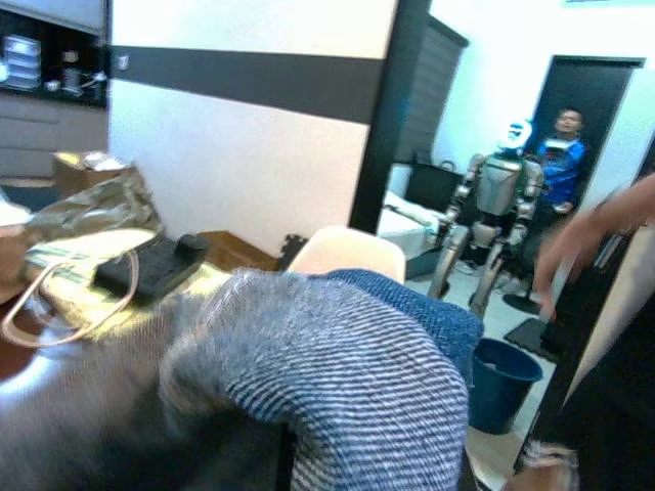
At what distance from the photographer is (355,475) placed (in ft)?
0.212

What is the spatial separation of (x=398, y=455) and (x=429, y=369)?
14 mm

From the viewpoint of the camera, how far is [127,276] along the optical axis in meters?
0.587

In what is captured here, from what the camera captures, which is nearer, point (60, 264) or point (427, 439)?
point (427, 439)

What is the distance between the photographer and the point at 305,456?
0.069m

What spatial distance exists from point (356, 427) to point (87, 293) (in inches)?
24.39

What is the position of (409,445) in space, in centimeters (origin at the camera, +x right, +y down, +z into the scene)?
(1.2, 3.3, 6.7)

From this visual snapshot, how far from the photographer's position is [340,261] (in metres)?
1.043

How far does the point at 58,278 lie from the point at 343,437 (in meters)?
0.676

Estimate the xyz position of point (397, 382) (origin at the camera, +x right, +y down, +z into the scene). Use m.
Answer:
(0.011, 0.023, 0.069)

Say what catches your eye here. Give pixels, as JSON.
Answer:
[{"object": "denim", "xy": [338, 358]}]

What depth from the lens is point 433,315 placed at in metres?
0.089

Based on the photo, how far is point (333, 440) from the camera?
0.216 ft

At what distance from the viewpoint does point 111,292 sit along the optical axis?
1.907ft

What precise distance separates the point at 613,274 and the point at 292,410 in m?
1.103

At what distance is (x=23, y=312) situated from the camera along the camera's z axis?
1.828 ft

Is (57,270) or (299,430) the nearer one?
(299,430)

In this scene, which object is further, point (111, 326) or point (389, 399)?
point (111, 326)
